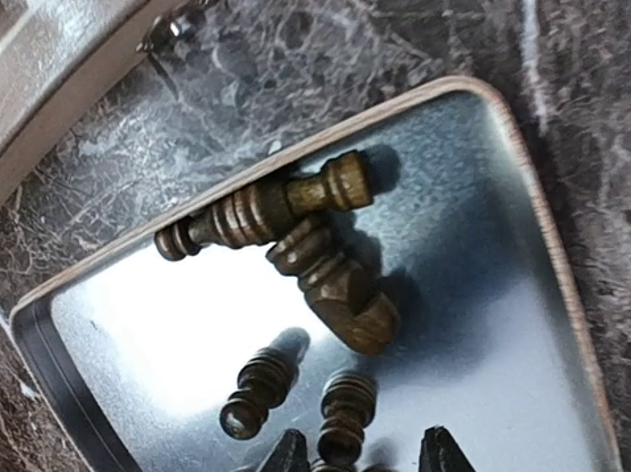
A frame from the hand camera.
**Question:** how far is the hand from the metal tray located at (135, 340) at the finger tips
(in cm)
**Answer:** 8.3

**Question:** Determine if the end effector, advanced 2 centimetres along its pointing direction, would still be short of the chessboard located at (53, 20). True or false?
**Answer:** true

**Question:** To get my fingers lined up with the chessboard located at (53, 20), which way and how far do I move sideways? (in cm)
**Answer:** left by 8.1

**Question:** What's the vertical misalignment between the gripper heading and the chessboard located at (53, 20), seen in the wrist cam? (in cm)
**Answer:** up by 9.5

